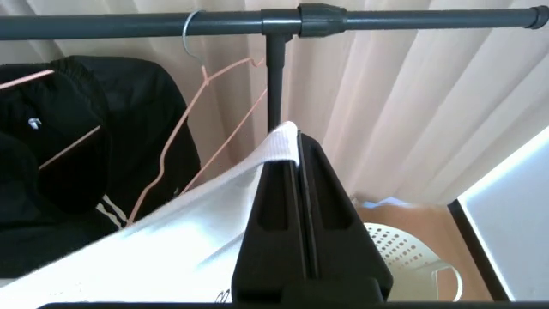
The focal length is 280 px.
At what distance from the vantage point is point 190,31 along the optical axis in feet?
0.948

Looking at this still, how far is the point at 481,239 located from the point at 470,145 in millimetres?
559

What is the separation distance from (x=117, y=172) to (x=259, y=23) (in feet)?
1.354

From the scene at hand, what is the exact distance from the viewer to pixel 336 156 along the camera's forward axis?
1.018 m

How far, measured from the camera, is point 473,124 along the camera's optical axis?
0.881 metres

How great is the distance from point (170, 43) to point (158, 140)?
0.699ft

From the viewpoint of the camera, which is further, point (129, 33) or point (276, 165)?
point (129, 33)

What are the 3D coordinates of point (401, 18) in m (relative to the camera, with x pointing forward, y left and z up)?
(0.302, -0.137, 0.146)

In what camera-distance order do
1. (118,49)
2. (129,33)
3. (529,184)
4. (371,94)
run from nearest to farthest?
(129,33)
(118,49)
(371,94)
(529,184)

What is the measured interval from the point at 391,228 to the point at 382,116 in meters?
0.474

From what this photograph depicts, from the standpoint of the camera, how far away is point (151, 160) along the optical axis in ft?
1.976

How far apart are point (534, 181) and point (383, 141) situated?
22.41 inches

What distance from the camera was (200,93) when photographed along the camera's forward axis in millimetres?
716

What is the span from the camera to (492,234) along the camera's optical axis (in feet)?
3.913

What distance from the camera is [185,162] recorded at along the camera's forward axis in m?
0.741

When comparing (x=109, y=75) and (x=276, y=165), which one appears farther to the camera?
(x=109, y=75)

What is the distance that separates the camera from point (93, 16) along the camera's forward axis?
0.942 feet

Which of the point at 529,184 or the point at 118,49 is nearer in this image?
the point at 118,49

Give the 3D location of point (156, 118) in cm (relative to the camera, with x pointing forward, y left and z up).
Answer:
(57.2, 24.0, 7.1)

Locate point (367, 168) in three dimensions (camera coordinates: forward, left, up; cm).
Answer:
(109.3, -36.3, -5.8)

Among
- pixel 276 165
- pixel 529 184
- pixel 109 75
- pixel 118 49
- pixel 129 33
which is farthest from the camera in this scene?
pixel 529 184

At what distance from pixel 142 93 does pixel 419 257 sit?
1078 mm

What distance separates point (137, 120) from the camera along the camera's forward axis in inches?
21.28
